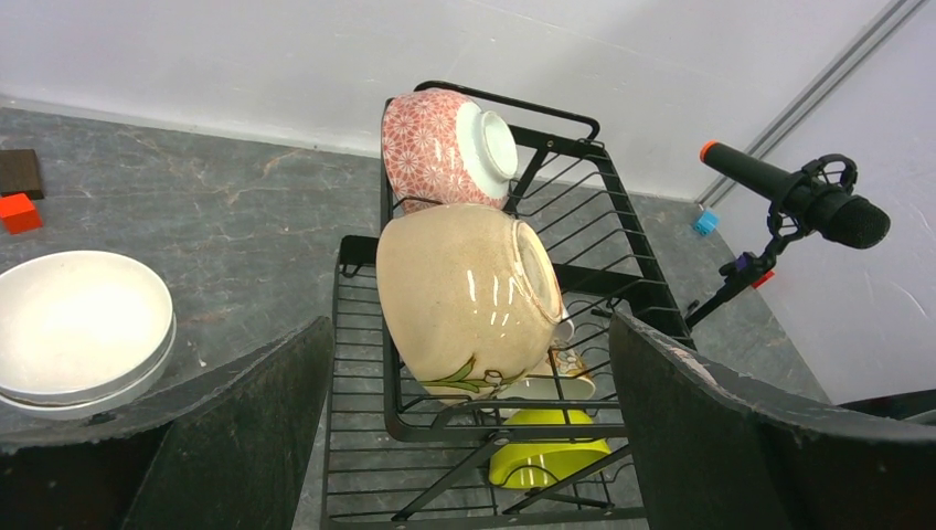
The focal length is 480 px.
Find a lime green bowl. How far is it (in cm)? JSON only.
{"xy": [521, 460], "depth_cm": 45.5}
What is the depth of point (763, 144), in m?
0.88
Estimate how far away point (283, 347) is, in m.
0.11
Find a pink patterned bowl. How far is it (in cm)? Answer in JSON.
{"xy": [446, 140], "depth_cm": 30.4}
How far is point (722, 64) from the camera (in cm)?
74.1
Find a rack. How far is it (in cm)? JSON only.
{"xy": [379, 452], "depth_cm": 44.5}
